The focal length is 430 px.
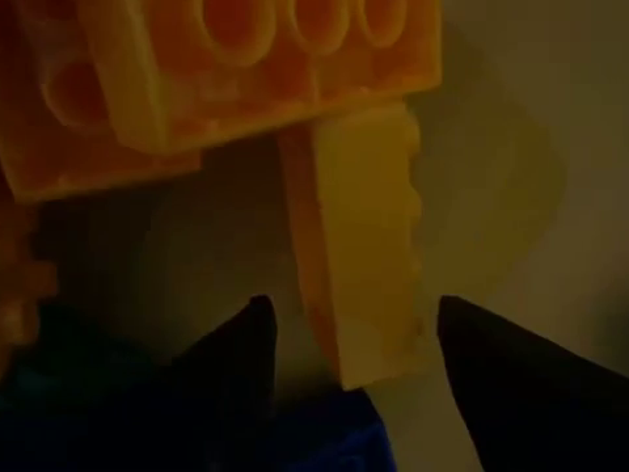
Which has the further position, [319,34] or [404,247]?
[404,247]

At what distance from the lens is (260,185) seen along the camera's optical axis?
0.378 ft

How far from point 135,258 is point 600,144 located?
156mm

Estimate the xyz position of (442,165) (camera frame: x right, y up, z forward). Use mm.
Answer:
(39, 21, 129)

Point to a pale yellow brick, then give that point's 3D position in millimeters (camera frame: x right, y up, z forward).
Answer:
(358, 243), at (9, -2, 90)

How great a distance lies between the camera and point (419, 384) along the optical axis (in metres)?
0.17

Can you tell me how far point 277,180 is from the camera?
116mm

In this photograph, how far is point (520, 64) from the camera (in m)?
0.12

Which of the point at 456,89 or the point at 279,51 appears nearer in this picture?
the point at 279,51

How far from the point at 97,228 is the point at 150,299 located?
2.4 centimetres

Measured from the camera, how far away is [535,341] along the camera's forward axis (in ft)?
0.26

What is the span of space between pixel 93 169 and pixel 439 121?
0.302 feet

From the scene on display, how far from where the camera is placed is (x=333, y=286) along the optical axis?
0.09 m

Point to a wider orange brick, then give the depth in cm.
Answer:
(260,66), 6.8 cm

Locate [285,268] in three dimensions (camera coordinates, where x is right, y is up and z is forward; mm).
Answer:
(-9, -10, 127)

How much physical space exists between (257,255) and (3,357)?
6.3 cm

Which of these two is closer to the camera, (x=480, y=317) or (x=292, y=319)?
(x=480, y=317)

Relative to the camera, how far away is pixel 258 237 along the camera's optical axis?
0.397ft

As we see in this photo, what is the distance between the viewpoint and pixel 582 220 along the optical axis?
0.518ft
